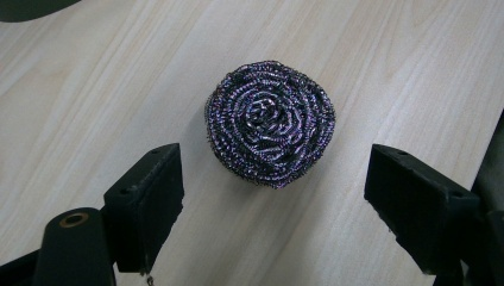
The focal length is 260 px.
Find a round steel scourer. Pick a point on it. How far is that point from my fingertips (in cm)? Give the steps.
Where the fingertips would meet: pixel (274, 160), depth ≈ 11.4 cm
Round steel scourer: pixel (270, 116), depth ≈ 10.7 cm
Ahead = object depth - fingertip depth = 10.7 - 11.4 = -0.7 cm
Right of the fingertips ≈ -0.2 cm
Down from the fingertips ≈ -1.9 cm
Distance = √(ahead² + right² + down²) = √((-0.7)² + (-0.2)² + (-1.9)²) = 2.0 cm
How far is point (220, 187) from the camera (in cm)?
14.2
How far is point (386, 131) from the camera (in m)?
0.149
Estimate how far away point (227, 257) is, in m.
0.136
